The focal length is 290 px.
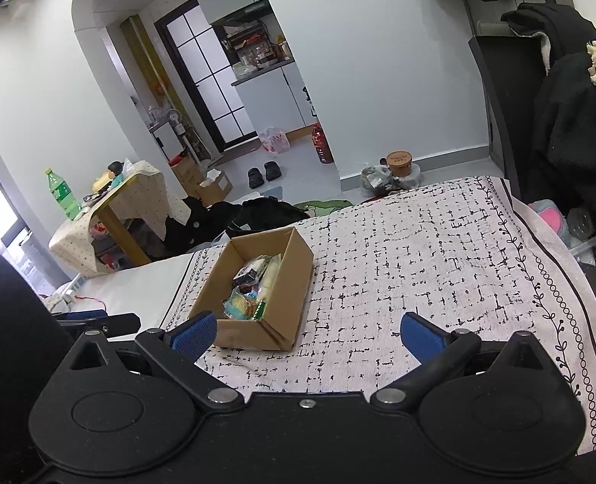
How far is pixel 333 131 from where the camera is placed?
57.14 inches

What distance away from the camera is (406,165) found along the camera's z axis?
1318mm

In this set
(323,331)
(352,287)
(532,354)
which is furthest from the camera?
(352,287)

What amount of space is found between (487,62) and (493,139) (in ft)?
3.89

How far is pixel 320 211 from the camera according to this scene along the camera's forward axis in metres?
1.55

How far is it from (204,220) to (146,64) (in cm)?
245.5

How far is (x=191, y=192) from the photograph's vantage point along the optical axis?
2.07 metres

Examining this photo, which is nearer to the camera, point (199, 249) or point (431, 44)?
point (431, 44)

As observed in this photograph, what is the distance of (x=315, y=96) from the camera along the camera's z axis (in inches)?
52.77

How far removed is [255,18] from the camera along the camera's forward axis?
2.24 meters

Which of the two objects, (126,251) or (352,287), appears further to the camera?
(126,251)

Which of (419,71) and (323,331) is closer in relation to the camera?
(323,331)

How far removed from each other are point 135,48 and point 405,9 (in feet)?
9.93

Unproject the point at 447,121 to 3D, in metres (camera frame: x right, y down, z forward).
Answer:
(0.788, -0.643, 1.278)

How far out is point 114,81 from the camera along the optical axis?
140.9 cm

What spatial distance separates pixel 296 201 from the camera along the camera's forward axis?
5.727ft

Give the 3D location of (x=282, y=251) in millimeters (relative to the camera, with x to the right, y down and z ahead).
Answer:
(-31, 18, 555)

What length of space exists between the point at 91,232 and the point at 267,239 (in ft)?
5.46

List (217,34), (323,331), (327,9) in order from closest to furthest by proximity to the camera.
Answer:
1. (323,331)
2. (327,9)
3. (217,34)

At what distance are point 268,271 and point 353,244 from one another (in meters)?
0.17

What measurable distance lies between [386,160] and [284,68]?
147.1cm

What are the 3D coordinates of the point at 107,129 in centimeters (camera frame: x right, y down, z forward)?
(-123.2, -72.6, 144.4)

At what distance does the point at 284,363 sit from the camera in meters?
0.41
